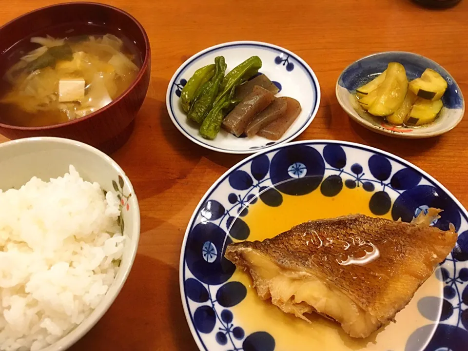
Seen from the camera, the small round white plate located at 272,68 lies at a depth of 48.9 centimeters.
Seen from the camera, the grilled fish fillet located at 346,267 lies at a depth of 35.8 centimeters.
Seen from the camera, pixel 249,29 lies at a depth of 53.8 centimeters.
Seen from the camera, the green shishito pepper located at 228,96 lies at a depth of 46.3 centimeters.
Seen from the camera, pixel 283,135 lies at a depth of 43.3 centimeters.
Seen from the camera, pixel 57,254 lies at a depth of 31.0 centimeters.
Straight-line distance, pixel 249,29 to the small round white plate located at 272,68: 7.1 centimeters.
